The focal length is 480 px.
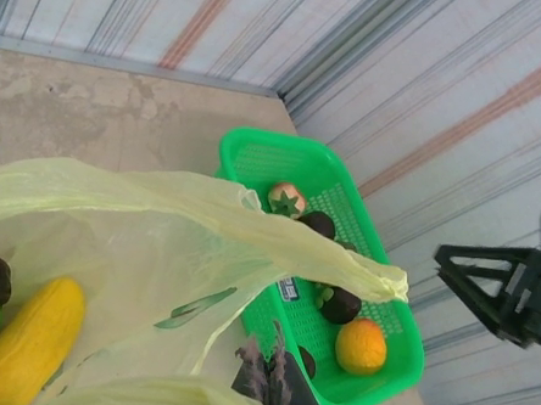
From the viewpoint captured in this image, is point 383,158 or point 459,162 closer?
point 459,162

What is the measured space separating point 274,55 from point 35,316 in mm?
638

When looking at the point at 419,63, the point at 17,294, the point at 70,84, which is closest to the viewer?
the point at 17,294

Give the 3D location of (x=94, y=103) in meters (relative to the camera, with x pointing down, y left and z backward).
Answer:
(-0.126, 0.224, -0.601)

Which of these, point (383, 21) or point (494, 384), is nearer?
point (494, 384)

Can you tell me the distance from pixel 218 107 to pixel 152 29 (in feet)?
0.52

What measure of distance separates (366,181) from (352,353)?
35.8 centimetres

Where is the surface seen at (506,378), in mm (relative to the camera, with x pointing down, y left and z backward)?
(280, -373, -748)

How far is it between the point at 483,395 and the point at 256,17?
712mm

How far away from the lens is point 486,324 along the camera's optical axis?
412mm

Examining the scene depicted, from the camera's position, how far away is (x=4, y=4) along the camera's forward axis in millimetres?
545

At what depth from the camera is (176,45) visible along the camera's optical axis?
2.410ft

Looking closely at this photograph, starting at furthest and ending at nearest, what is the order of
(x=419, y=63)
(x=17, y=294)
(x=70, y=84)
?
(x=419, y=63), (x=70, y=84), (x=17, y=294)

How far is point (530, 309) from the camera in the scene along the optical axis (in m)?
0.38

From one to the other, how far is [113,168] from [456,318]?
1.958 feet

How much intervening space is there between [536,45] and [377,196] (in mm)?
342

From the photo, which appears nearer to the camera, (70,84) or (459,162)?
(70,84)

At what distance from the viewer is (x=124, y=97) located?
0.64 metres

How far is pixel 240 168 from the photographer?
676 mm

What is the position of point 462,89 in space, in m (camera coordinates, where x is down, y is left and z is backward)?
(-0.183, -0.311, -0.775)

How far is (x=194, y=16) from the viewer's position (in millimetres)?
694

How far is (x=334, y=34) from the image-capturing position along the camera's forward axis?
2.859 feet

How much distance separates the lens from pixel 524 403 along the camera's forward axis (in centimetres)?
73.2
